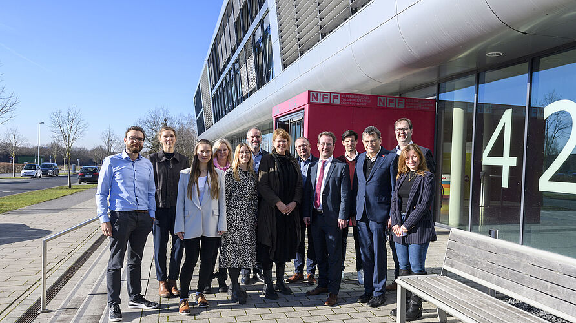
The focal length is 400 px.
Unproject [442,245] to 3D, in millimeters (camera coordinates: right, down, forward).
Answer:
(2956, 1604, 7617)

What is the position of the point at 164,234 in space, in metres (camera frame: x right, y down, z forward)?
(-1.44, 0.86, 4.63)

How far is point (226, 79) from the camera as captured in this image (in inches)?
1282

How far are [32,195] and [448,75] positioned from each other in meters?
19.2

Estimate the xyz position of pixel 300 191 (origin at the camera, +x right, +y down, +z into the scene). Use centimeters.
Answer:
(15, 35, 471)

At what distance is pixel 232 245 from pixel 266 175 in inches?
34.4

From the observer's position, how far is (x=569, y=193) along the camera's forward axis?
587cm

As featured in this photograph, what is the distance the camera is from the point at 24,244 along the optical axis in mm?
7730

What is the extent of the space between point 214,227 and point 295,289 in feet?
4.69

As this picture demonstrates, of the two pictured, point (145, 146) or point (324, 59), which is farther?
point (145, 146)

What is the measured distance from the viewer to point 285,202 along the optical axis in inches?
183

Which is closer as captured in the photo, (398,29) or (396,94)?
(398,29)

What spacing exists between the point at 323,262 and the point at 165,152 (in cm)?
228

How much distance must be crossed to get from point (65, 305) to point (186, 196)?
72.8 inches

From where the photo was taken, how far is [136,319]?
3.91m

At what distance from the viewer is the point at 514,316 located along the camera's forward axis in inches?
112

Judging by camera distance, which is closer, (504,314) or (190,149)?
(504,314)

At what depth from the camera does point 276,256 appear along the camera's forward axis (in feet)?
15.2

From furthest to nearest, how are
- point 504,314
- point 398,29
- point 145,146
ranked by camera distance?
point 145,146
point 398,29
point 504,314

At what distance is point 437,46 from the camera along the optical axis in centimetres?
662

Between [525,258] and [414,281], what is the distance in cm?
100

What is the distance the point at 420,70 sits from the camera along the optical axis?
7926 mm

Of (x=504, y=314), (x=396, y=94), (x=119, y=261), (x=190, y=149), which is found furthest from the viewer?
(x=190, y=149)
